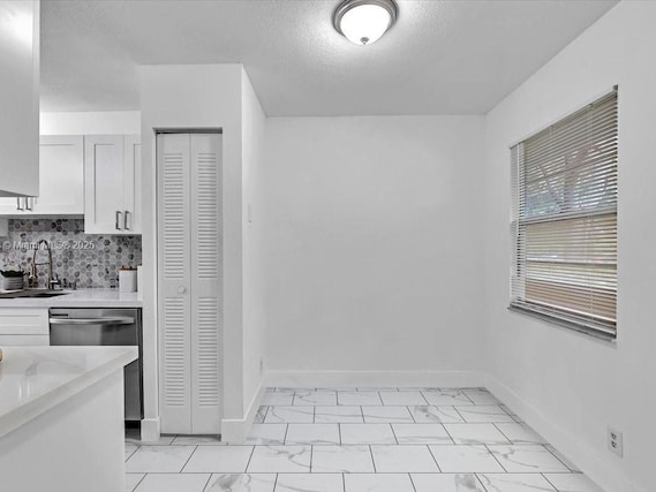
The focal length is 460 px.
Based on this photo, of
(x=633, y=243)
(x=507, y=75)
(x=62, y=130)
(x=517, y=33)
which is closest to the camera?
(x=633, y=243)

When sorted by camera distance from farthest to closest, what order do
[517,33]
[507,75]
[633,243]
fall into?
[507,75], [517,33], [633,243]

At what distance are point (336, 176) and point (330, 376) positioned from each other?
5.88 ft

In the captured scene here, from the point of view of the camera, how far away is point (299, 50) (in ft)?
9.11

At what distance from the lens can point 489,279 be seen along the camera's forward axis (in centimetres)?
407

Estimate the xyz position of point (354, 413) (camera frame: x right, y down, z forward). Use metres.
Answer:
(0.20, 1.25, 3.49)

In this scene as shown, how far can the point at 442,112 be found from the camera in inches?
161

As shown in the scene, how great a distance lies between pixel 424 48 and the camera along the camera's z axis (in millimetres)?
2782

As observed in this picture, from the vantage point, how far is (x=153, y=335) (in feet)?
9.79

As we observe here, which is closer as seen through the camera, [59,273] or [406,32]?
[406,32]

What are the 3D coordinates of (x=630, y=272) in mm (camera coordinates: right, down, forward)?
(1410, 124, 2205)

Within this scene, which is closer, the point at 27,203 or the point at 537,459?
the point at 537,459

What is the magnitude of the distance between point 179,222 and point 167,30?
1141 millimetres

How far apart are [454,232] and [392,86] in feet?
4.75

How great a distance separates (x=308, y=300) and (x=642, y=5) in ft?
9.99

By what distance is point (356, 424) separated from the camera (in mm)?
3256

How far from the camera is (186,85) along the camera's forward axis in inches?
117

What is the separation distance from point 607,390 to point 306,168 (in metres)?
2.81

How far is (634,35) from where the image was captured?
217cm

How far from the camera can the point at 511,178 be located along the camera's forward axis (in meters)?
3.61

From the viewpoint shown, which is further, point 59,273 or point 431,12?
point 59,273

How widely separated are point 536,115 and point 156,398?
3.15m

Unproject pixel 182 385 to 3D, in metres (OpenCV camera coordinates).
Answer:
(-0.95, 0.91, 3.02)
